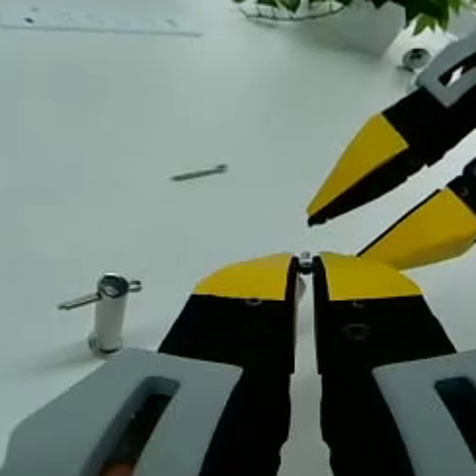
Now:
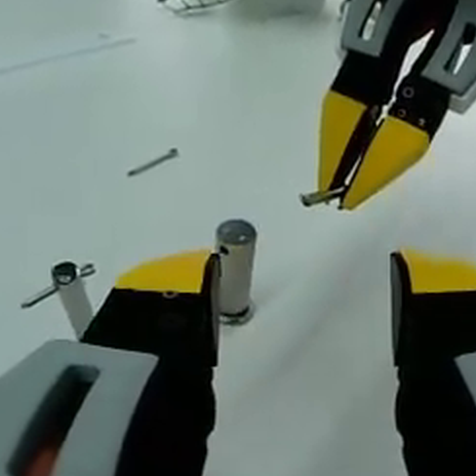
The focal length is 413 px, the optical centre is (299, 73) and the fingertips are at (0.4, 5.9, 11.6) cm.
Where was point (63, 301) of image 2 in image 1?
[98, 314]
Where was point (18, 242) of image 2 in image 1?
[49, 220]
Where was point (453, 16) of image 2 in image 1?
out of view
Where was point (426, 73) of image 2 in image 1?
out of view
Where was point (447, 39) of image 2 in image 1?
out of view
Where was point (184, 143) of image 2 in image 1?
[233, 160]
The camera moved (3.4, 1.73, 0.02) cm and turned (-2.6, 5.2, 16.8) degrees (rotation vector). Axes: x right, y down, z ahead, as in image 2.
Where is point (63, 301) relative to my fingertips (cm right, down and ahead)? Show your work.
In image 1: (98, 314)
Lens distortion: too large to triangulate
Depth ≈ 13.4 cm
Right of the camera ≈ -10.0 cm
Down from the camera ≈ 9.6 cm
Offset = (right, down, depth) - fingertips = (-10.0, 9.6, 13.4) - (0.4, 5.9, 11.6) = (-10.4, 3.7, 1.8) cm
Between the fingers? no
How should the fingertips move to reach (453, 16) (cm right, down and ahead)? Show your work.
In image 1: out of view, so can't triangulate
Depth ≈ 17.8 cm
Right of the camera ≈ 7.0 cm
Down from the camera ≈ -2.6 cm
Offset = (right, down, depth) - fingertips = (7.0, -2.6, 17.8) - (0.4, 5.9, 11.6) = (6.6, -8.5, 6.2) cm
Between the fingers? no
